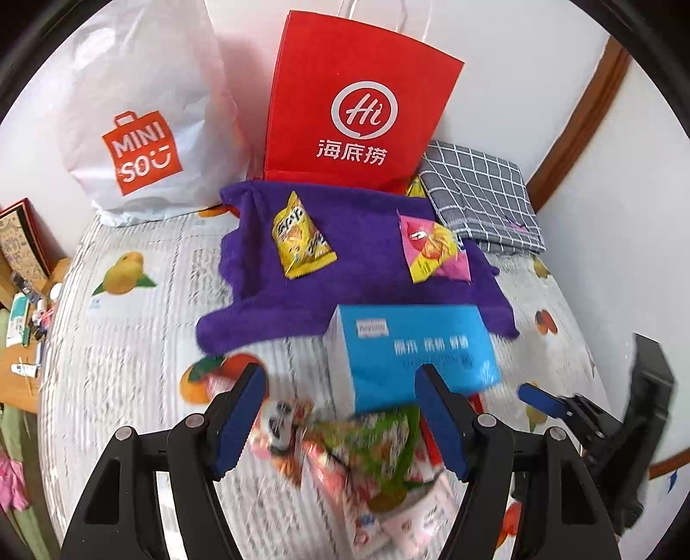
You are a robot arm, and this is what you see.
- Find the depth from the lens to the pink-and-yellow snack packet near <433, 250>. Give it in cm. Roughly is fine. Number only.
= 31
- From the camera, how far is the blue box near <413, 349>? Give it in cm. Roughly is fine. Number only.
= 20
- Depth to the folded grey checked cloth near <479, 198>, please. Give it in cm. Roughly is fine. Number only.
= 42
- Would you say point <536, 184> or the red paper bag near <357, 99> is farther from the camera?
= point <536, 184>
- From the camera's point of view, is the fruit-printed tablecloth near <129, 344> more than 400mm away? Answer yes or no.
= No.
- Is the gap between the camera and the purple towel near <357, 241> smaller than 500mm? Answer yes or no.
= Yes.
